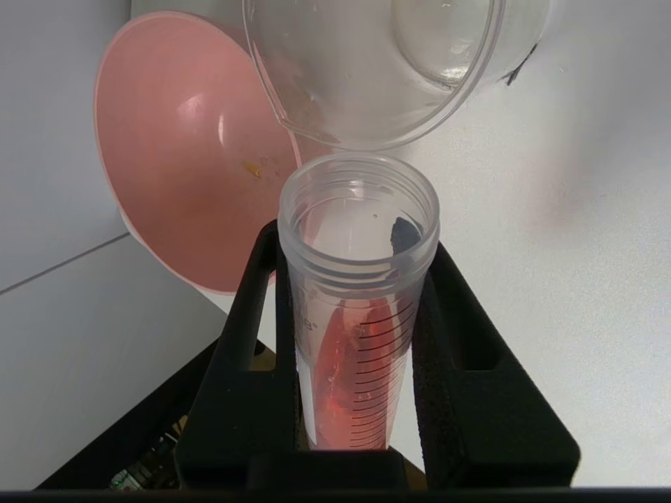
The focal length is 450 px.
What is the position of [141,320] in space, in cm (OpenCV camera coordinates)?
(-24.9, 8.8, 56.5)

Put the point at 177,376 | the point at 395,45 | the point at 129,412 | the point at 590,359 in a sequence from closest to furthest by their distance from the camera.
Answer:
the point at 395,45
the point at 590,359
the point at 129,412
the point at 177,376

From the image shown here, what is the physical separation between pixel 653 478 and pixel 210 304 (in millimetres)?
616

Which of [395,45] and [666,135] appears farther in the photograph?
[395,45]

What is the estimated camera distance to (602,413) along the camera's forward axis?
262 mm

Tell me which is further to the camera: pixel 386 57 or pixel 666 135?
pixel 386 57

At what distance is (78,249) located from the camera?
393 millimetres

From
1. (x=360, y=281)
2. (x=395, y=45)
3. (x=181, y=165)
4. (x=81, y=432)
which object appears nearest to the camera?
(x=360, y=281)

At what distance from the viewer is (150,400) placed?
0.774m

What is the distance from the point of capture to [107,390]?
1.926 feet

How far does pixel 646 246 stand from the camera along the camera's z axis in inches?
8.47

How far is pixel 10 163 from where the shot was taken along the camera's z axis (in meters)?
0.290

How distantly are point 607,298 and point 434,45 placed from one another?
0.153 m

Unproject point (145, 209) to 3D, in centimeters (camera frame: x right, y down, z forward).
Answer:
(-12.2, -2.7, 28.3)

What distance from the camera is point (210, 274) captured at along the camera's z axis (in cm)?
27.1

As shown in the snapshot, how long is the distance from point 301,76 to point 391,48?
0.088m

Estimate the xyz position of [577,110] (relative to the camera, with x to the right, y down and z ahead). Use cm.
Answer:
(10.7, -6.3, 20.6)

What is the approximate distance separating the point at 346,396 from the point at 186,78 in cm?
22.0

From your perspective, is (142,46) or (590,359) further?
(590,359)

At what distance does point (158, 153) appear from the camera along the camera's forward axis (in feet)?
0.937

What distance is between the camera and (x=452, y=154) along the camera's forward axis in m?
0.242

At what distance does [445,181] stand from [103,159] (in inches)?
7.97
